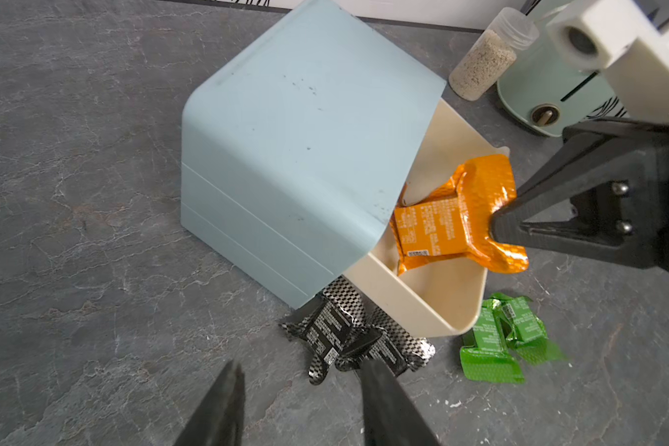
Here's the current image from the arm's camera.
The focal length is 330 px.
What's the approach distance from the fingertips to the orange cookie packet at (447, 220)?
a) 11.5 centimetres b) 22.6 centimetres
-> a)
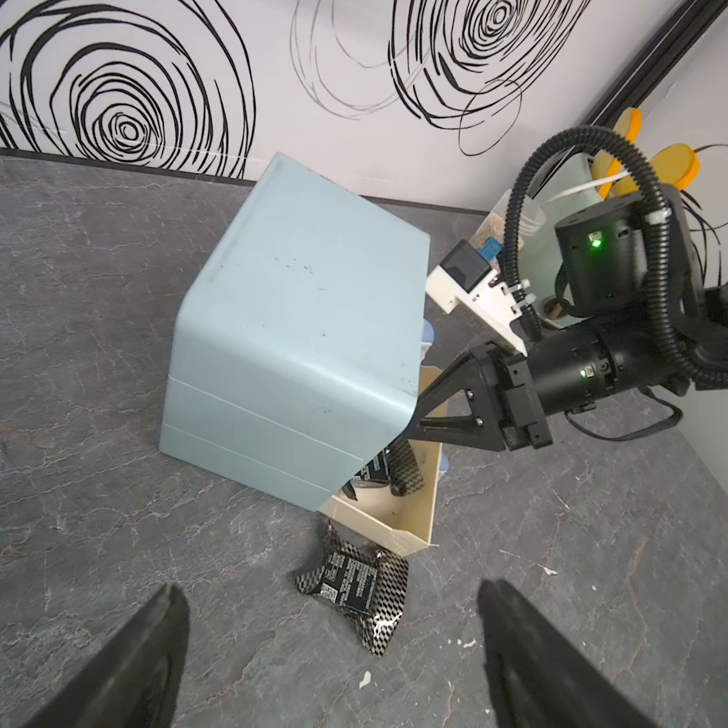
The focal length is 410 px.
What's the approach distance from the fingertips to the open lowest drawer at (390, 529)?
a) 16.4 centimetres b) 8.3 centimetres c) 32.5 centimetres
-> a)
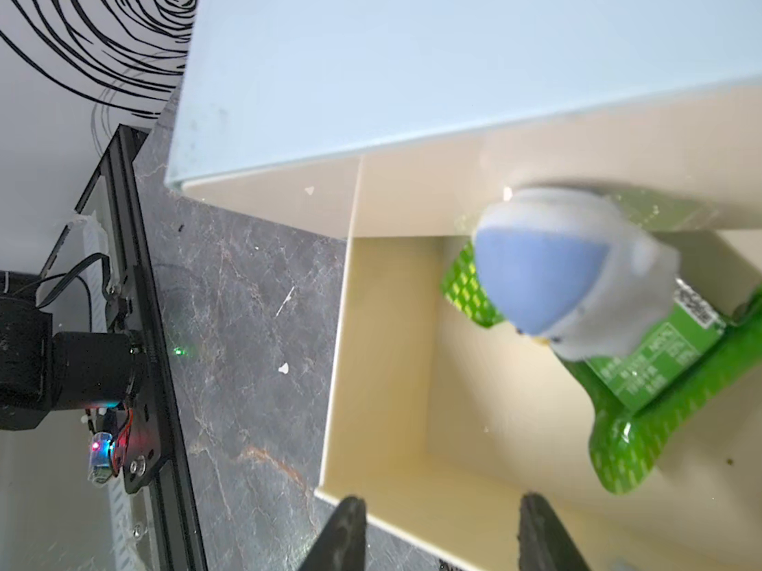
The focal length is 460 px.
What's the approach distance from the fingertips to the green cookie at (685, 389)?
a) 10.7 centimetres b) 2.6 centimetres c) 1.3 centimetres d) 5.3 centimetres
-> b)
